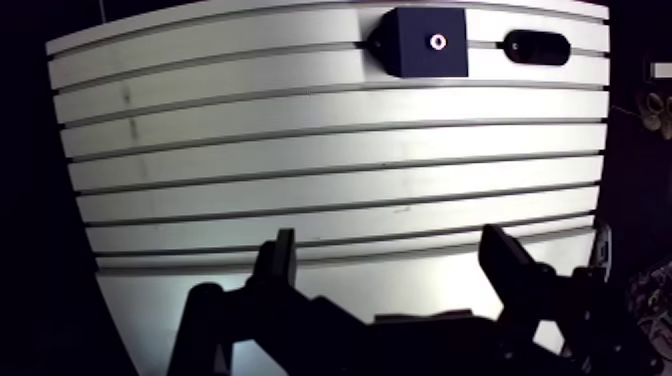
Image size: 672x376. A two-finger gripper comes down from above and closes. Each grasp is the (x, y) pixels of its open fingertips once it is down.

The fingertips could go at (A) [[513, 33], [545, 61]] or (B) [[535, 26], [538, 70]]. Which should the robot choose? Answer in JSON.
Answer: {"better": "B", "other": "finger_hits_object"}

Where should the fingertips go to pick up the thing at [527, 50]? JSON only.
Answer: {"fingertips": [[533, 24], [537, 72]]}

